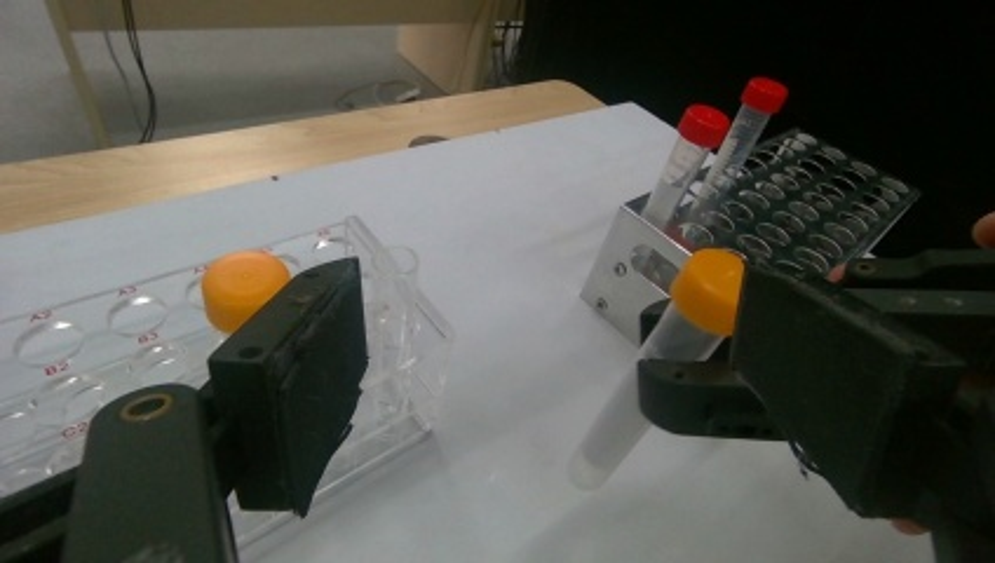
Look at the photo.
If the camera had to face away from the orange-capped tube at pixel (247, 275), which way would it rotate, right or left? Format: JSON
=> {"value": "right"}
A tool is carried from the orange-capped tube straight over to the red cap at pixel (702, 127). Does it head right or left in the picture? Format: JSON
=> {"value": "right"}
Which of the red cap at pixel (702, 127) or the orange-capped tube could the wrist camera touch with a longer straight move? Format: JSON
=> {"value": "the red cap"}
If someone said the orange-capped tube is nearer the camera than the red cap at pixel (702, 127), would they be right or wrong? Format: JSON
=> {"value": "right"}
